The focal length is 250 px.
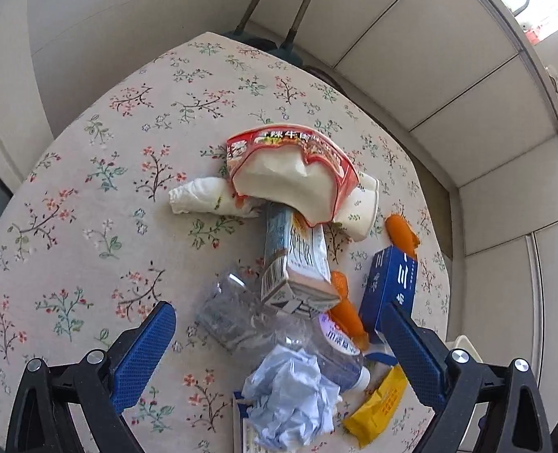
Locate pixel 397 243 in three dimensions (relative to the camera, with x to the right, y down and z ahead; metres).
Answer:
(0.167, 0.023, 0.332)

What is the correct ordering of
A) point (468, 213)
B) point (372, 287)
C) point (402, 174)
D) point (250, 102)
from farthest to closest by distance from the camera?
point (468, 213), point (402, 174), point (250, 102), point (372, 287)

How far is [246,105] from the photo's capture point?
29.3 centimetres

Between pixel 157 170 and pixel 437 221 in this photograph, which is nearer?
pixel 157 170

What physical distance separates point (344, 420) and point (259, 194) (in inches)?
9.65

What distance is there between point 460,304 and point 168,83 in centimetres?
107.5

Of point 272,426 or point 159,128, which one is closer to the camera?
point 272,426

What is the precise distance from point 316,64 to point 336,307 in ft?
2.990

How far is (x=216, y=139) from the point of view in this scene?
25.9cm

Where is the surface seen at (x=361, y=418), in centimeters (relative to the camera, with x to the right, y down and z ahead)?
(8.9, 20.6, 20.5)

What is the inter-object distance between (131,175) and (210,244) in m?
0.101

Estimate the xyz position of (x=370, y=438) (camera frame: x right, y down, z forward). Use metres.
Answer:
(0.109, 0.252, 0.208)

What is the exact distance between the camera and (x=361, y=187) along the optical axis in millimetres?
287

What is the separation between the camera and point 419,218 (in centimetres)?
40.0

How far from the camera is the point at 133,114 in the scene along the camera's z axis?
0.223 m

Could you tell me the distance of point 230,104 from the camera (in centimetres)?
28.4

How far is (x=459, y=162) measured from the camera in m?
0.898

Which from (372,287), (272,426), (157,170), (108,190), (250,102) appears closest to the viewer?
(272,426)

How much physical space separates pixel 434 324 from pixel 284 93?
0.423m

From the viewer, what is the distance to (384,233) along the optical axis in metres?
0.335

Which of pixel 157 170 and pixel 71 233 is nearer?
pixel 71 233

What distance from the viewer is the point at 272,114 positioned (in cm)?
30.2

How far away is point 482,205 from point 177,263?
1153 millimetres
